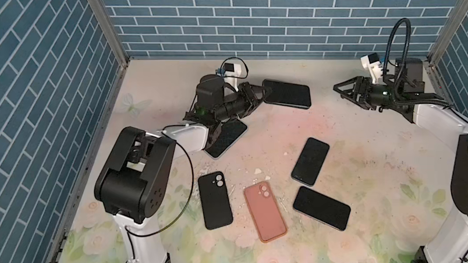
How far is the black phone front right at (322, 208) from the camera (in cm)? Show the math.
Real size ~ 15.2 cm
Opposite edges: (295, 195), (349, 220)
Apparent size = sqrt((349 - 295)**2 + (220 - 195)**2) = 60 px
Focal length ~ 330 px
Depth = focal length * real size / apparent size = 330 * 15.2 / 60 = 83.6 cm
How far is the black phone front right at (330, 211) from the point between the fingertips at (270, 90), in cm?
37.1
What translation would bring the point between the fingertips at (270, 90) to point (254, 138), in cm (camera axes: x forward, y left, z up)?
11.6, 4.9, -15.1
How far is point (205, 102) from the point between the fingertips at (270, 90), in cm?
22.1
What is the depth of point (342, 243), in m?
0.823
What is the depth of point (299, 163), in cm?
95.5
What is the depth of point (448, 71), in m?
1.202
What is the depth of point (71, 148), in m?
0.948
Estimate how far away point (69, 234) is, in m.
0.837
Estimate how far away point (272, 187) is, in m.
0.915
